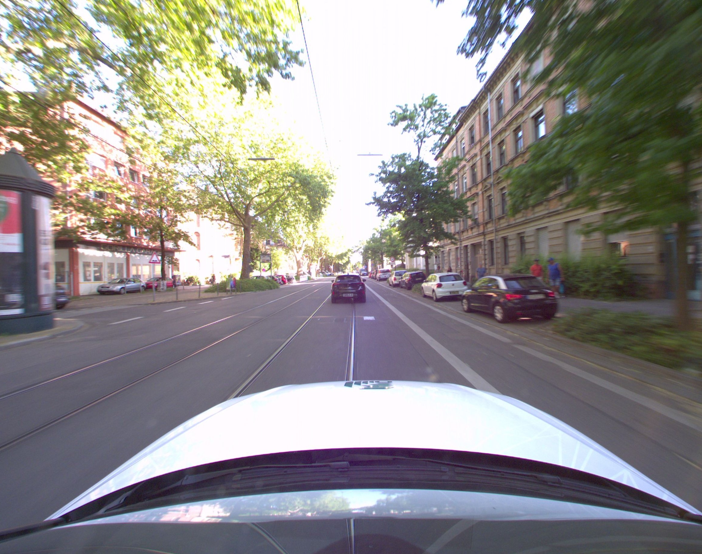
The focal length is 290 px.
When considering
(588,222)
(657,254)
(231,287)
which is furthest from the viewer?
(231,287)

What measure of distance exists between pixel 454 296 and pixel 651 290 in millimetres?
7191

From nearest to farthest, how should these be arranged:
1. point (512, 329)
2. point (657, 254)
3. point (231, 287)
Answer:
point (512, 329) → point (657, 254) → point (231, 287)

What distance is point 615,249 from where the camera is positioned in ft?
42.5

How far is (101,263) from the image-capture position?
27515 millimetres

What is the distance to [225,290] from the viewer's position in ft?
82.7

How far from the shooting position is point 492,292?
8.90m

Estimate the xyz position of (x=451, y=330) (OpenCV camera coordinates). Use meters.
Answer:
(2.67, 1.38, 7.58)

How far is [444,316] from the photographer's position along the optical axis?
33.3ft

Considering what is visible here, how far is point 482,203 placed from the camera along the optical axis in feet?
76.1

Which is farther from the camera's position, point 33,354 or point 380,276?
point 380,276

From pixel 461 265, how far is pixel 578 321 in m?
22.7

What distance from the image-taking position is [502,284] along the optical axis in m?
8.62

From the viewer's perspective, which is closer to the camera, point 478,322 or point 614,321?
point 614,321

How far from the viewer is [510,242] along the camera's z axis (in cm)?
1952

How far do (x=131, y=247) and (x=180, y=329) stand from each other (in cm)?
2835

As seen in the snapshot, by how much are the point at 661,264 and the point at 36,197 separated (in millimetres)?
20451

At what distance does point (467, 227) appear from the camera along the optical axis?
86.8 ft

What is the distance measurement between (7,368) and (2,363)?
0.76 meters

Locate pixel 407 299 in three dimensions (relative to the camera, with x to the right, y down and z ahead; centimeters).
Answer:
(322, 122, 1624)

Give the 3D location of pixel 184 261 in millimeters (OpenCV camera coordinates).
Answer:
(-26744, -2609, 48907)

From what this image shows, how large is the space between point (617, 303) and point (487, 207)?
14608 millimetres

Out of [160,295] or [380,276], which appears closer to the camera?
[160,295]
